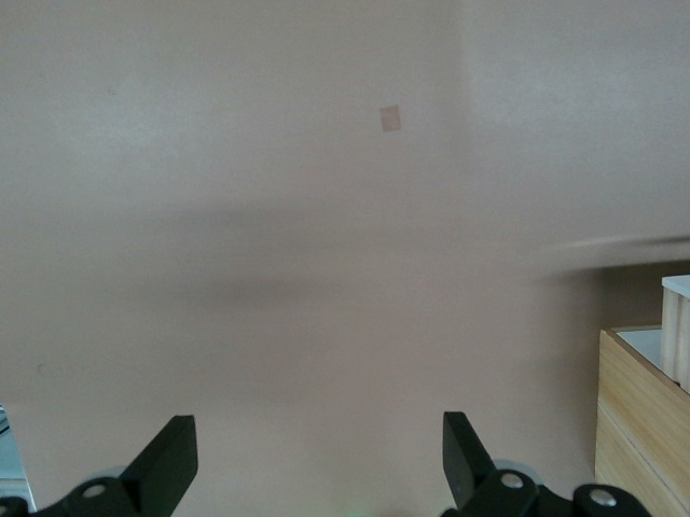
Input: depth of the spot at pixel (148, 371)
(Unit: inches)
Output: 26.3 in
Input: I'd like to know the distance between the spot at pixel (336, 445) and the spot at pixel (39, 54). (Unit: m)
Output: 0.704 m
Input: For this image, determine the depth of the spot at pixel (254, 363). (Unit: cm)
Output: 64.4 cm
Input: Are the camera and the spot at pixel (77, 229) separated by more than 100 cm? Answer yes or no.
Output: No
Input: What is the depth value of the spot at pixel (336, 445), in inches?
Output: 26.4 in
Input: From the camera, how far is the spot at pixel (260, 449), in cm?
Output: 68.6 cm
